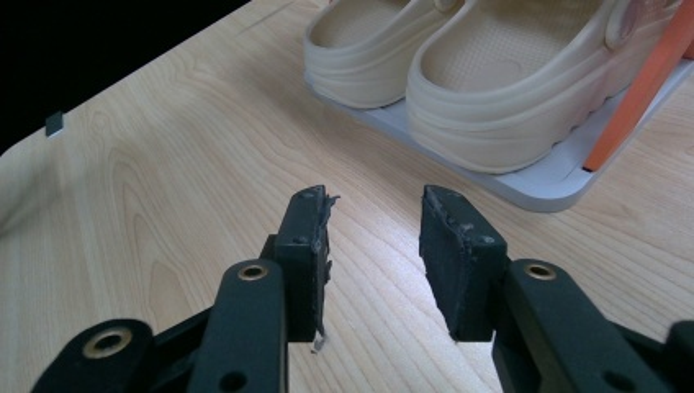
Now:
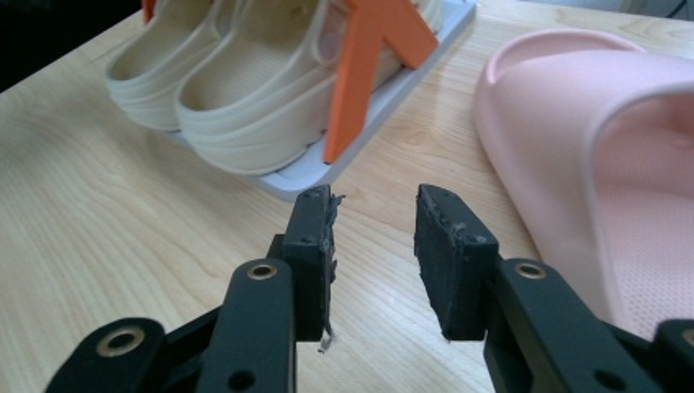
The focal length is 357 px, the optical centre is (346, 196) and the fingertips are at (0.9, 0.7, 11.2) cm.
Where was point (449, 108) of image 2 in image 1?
out of view
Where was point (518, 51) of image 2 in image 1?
out of view
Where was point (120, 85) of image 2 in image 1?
[325, 53]
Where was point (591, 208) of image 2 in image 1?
out of view
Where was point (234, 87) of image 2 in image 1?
[464, 66]
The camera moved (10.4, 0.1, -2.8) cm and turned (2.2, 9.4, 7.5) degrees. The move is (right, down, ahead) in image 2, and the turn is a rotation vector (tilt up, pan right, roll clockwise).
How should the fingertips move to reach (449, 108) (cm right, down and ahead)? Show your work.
Same point in image 1: out of view, so can't triangulate
Estimated depth ≈ 25.7 cm
Right of the camera = (x - centre x) * depth / focal length = (449 - 346) * 25.7 / 357 = 7.4 cm
Down from the camera = (y - centre y) * depth / focal length = (108 - 196) * 25.7 / 357 = -6.3 cm
From the fingertips = (right, down, depth) - fingertips = (7.4, -6.3, 25.7) - (0.9, 0.7, 11.2) = (6.5, -7.0, 14.5) cm
Would the fingertips close on that exact spot? no
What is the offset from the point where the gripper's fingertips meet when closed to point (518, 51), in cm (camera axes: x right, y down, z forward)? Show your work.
Same point in image 1: out of view, so can't triangulate
Estimated depth ≈ 22.0 cm
Right of the camera = (x - centre x) * depth / focal length = (518 - 346) * 22.0 / 357 = 10.6 cm
Down from the camera = (y - centre y) * depth / focal length = (51 - 196) * 22.0 / 357 = -8.9 cm
From the fingertips = (right, down, depth) - fingertips = (10.6, -8.9, 22.0) - (0.9, 0.7, 11.2) = (9.7, -9.6, 10.8) cm
Would the fingertips close on that exact spot? no
